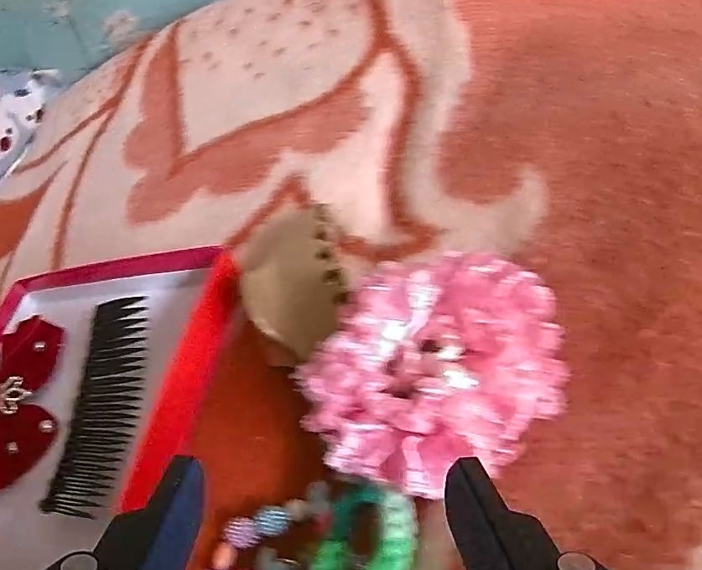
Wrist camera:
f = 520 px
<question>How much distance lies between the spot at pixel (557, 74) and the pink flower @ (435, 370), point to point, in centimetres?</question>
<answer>21.0 centimetres</answer>
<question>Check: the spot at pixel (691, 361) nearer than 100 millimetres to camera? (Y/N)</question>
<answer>N</answer>
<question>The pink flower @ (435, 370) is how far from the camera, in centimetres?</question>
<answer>16.8 centimetres</answer>
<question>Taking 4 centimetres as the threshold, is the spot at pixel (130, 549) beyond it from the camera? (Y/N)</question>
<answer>Y</answer>
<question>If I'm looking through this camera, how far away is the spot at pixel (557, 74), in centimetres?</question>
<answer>27.4 centimetres</answer>
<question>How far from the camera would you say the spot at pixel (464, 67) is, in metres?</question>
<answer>0.314 metres</answer>
